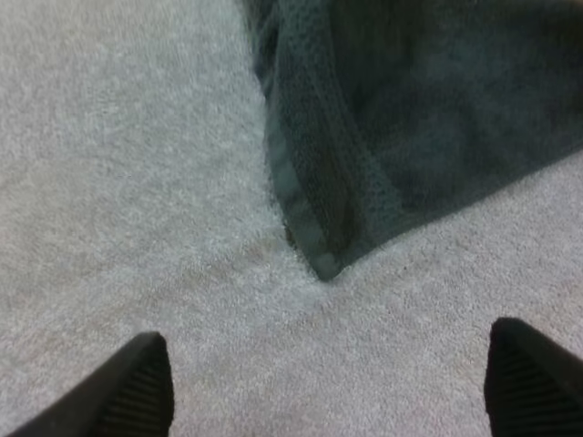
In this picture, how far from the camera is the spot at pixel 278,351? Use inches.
11.2 inches
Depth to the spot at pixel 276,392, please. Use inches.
10.9 inches
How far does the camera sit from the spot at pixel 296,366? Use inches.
11.1 inches
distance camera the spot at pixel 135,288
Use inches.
11.5 inches
